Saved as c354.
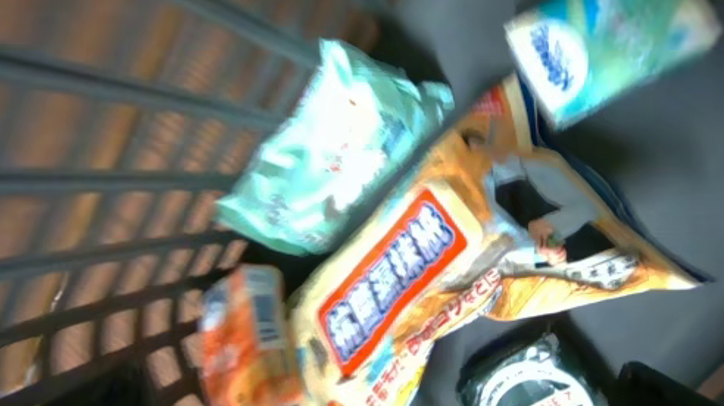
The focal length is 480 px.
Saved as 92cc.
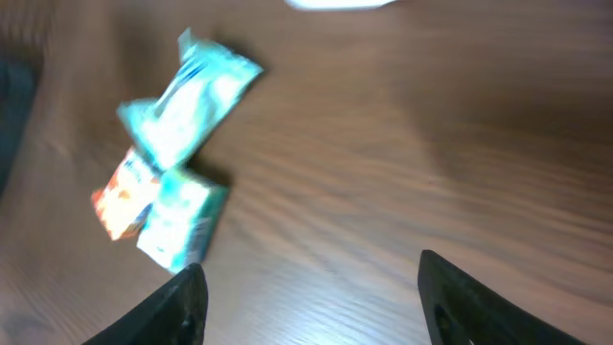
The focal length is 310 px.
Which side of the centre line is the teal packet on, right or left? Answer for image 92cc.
Left
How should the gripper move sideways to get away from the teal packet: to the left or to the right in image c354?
Left
